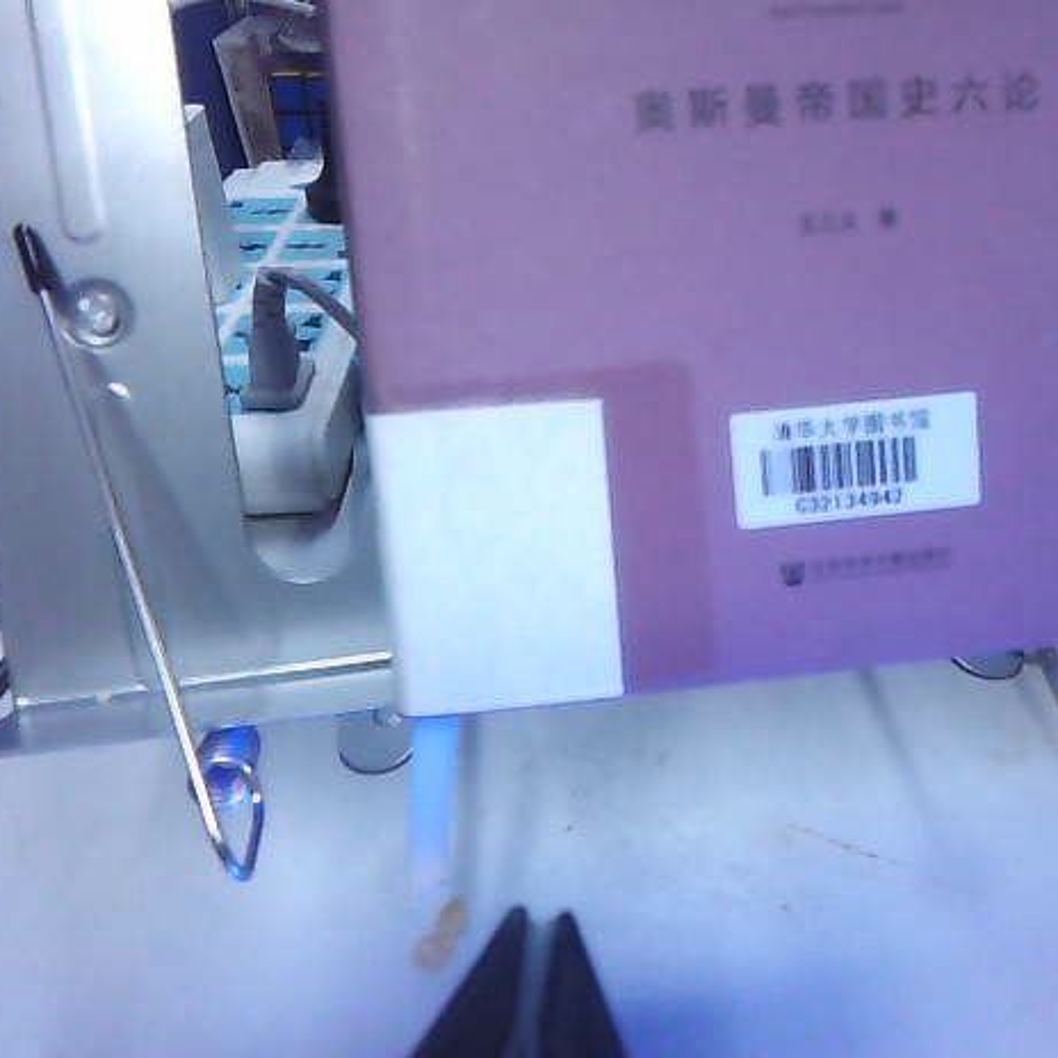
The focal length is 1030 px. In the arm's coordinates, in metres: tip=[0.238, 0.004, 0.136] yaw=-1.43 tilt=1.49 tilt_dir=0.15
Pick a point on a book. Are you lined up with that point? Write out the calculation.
Book: at (806, 306)
Spot straight below the gripper: below the picture
Error right in the picture ≈ 0.034 m
Error up in the picture ≈ 0.090 m
Picture right, in the arm's axes = (cos(yaw), sin(yaw)) = (cos(-1.43), sin(-1.43)) = (0.140, -0.990)
Picture up, in the arm's axes = (-sin(yaw), cos(yaw)) = (0.990, 0.140)
Move = error right × picture right + error up × picture up = 0.034 × (0.140, -0.990) + 0.090 × (0.990, 0.140) = (0.094, -0.021) m
Goal = tip + move = (0.238, 0.004) + (0.094, -0.021) = (0.332, -0.017) m
Distance to move = √(0.094² + (-0.021)²) = 0.096 m
Lined up (within 0.02 m)? 0.096 ≥ 0.02, so no
